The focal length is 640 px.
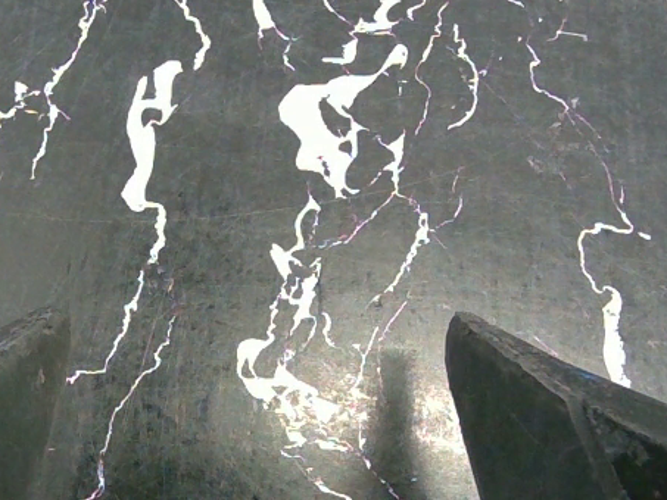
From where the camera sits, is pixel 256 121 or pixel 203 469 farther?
pixel 256 121

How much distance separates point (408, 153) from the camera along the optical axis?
0.652 ft

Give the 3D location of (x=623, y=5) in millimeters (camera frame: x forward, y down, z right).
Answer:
(229, -85, 99)

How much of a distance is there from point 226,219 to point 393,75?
0.07 meters

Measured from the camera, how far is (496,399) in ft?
0.41

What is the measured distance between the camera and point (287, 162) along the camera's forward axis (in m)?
0.19

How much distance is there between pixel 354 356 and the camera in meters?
0.18

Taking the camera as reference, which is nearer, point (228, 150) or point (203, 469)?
point (203, 469)

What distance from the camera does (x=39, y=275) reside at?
17.0 cm

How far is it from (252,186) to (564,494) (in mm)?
121

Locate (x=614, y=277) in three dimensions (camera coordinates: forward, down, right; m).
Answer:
(0.194, 0.008, 0.081)

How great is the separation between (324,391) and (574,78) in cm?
13.2

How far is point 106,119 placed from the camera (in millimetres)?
189

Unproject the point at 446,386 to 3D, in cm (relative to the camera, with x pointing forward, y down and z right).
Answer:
(17.6, 3.7, 3.0)

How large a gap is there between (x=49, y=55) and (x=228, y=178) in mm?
72

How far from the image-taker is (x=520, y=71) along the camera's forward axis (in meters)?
0.21

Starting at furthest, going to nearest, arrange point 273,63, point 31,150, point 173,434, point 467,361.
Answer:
point 273,63
point 31,150
point 173,434
point 467,361

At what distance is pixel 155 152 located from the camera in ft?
0.61

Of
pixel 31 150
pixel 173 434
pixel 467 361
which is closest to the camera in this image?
pixel 467 361

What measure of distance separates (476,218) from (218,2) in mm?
109

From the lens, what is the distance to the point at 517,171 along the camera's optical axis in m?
0.20

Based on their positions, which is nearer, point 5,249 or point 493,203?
point 5,249

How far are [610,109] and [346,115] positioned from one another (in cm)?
8.6
